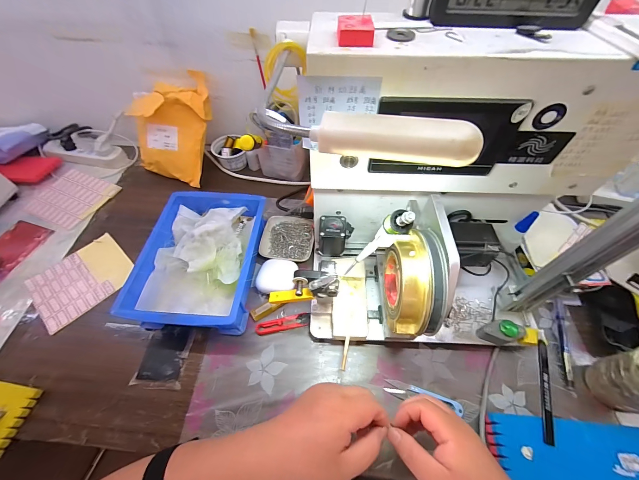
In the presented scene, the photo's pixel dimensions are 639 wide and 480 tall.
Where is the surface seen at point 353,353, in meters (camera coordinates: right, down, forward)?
(0.052, 0.177, 0.419)

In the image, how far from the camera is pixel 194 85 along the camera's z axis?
0.564 meters

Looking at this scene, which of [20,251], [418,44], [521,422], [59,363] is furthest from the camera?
[20,251]

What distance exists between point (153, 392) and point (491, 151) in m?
0.539

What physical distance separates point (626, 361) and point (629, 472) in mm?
124

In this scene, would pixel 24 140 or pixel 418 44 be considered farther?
pixel 24 140

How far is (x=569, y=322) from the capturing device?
0.440m

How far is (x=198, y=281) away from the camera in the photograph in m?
0.456

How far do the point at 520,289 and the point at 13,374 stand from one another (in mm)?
774

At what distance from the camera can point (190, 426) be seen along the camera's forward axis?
1.197ft

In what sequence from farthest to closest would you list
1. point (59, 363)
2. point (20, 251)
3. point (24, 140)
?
point (24, 140) → point (20, 251) → point (59, 363)

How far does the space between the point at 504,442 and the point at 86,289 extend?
0.699 m

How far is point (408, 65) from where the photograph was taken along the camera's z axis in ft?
0.738

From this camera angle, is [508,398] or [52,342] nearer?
[508,398]

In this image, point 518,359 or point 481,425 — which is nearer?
point 481,425

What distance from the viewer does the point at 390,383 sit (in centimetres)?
39.3

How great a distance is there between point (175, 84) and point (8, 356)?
55.8 cm

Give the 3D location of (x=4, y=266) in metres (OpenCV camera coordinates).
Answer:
(-0.615, 0.052, 0.527)

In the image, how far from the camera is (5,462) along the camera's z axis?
0.652 meters

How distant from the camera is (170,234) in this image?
501 mm

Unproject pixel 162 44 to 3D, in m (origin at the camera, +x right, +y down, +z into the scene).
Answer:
(-0.288, -0.360, 0.496)

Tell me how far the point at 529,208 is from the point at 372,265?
0.258m

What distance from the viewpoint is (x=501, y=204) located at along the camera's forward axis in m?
0.414
